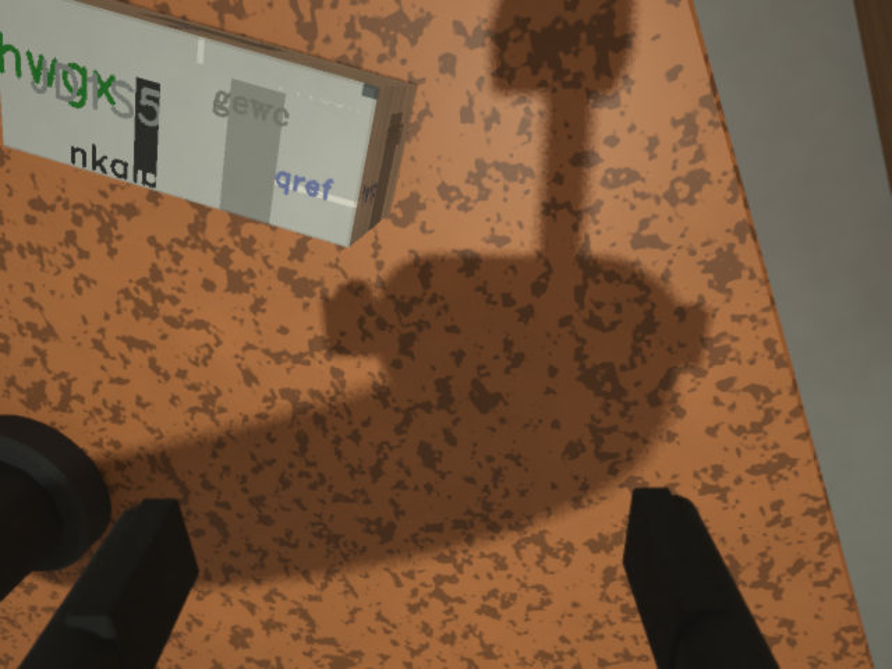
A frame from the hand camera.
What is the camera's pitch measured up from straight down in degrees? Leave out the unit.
25

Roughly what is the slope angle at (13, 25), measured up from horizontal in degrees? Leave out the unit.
0

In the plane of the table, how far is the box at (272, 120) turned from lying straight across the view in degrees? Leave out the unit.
14

